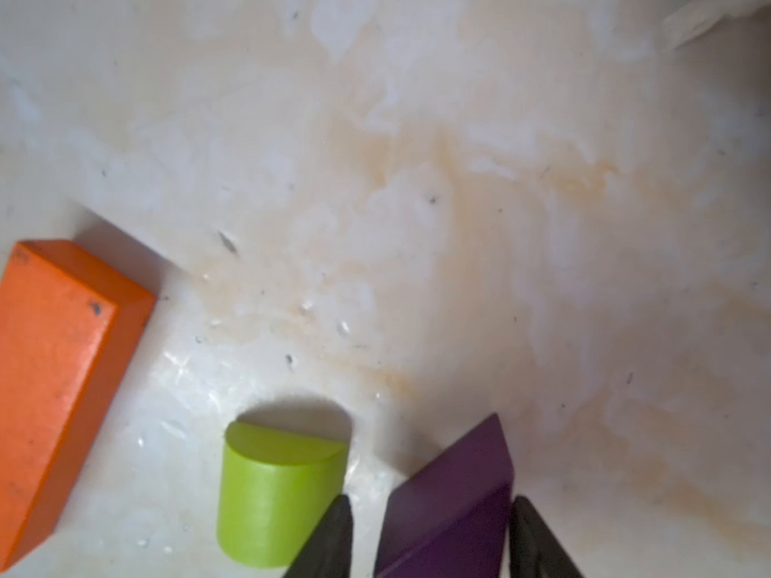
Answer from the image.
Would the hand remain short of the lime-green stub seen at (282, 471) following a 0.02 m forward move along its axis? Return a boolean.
false

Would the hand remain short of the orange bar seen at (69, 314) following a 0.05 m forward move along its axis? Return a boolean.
false

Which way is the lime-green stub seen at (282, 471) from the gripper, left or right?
left

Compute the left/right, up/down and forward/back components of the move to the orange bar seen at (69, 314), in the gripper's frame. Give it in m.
left: 0.092 m, up: 0.043 m and forward: 0.024 m

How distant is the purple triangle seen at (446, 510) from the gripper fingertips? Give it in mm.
9 mm

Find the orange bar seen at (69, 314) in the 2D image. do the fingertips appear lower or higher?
lower

